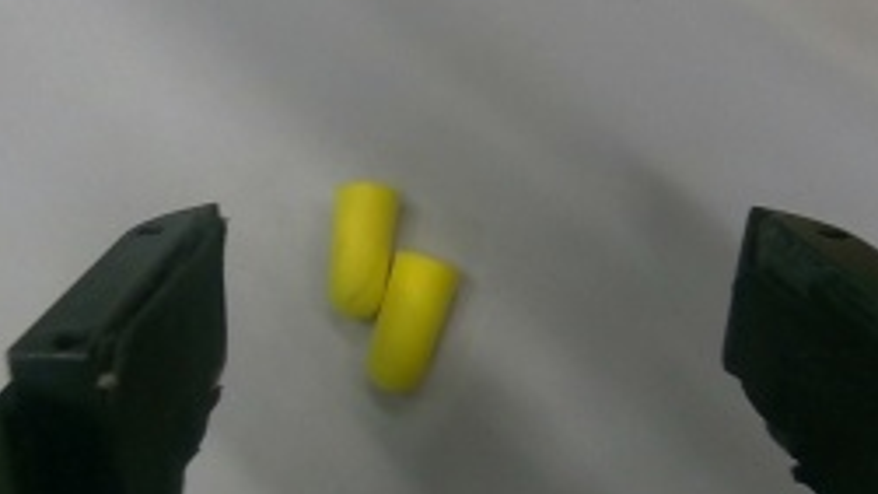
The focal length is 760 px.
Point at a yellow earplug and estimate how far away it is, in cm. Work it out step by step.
Location: (425, 278)
Edges: (395, 390), (429, 258)
Apparent span = sqrt((429 - 395)^2 + (390 - 258)^2) = 136 px
True span: about 2.4 cm
Depth = focal length * true span / apparent span = 760 * 2.4 / 136 = 13.4 cm
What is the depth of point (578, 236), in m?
0.15
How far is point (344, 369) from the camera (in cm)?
14.2
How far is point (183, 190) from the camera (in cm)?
15.4
